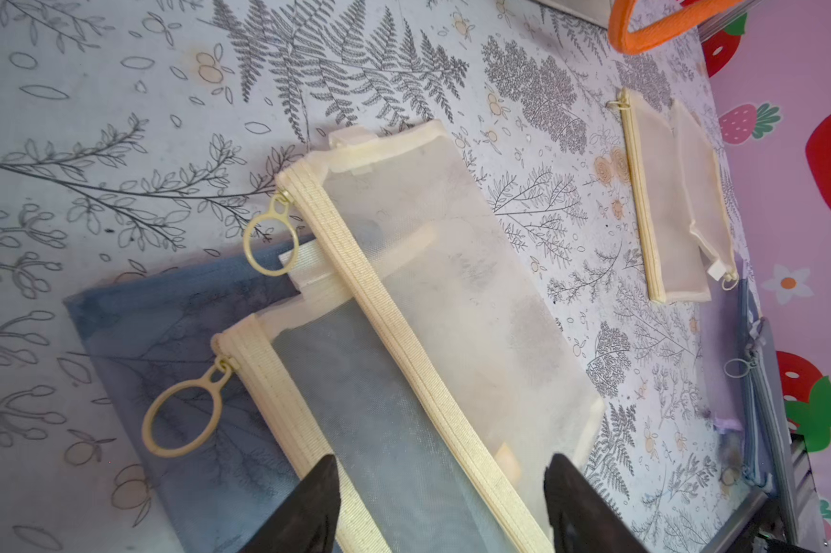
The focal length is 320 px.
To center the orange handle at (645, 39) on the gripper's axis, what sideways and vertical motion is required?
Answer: right 15.1 cm / up 13.4 cm
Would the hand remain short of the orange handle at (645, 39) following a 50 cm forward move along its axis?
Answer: no
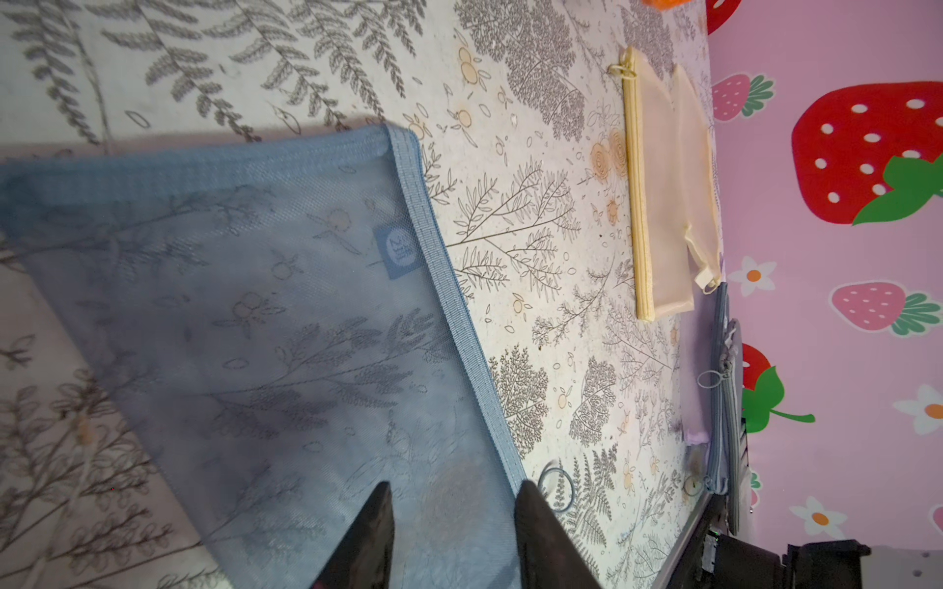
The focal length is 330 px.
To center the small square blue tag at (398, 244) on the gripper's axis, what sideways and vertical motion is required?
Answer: left 2.7 cm / up 4.6 cm
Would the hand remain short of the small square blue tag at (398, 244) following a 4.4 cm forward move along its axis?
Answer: yes
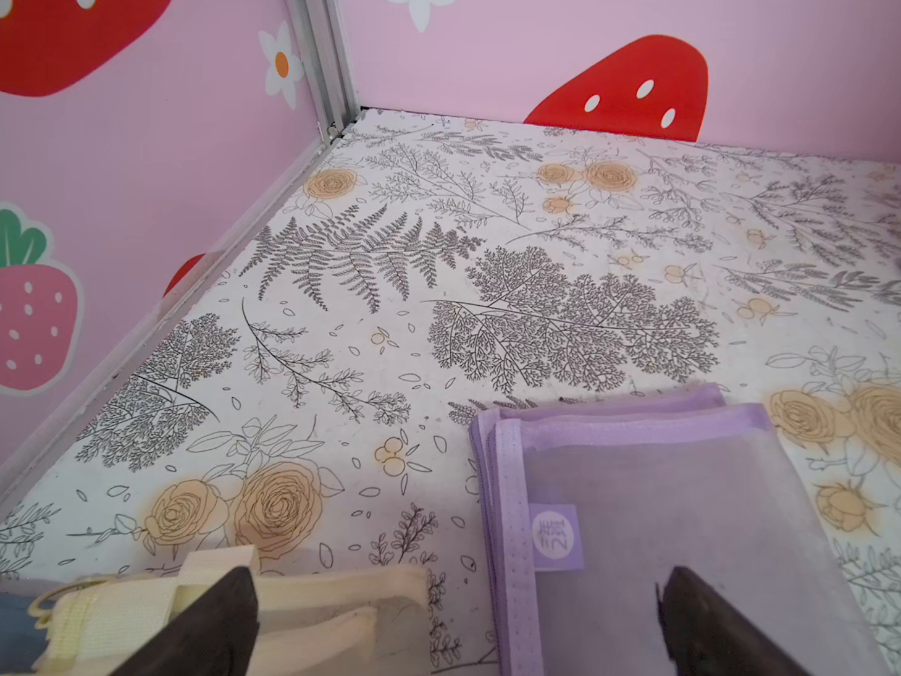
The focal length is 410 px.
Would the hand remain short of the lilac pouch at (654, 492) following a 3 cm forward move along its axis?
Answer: yes
